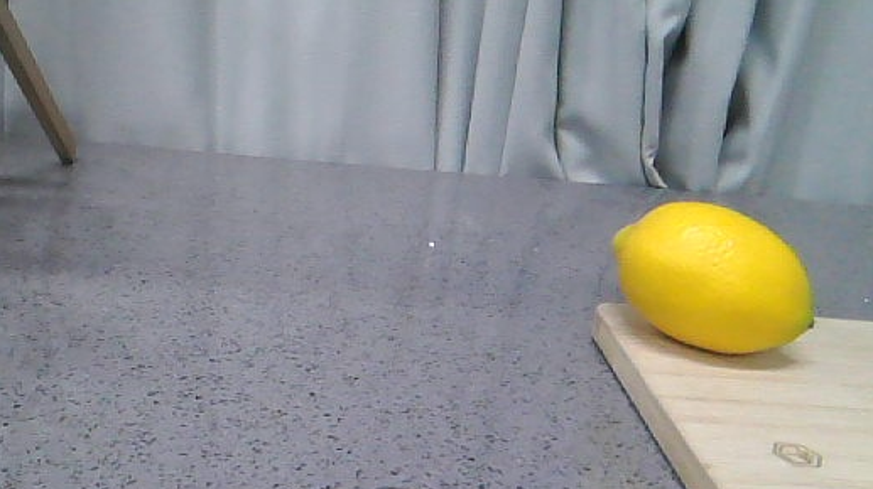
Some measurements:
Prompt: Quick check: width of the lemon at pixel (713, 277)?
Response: About 6.3 centimetres.

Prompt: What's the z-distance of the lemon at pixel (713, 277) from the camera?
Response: About 36.3 centimetres.

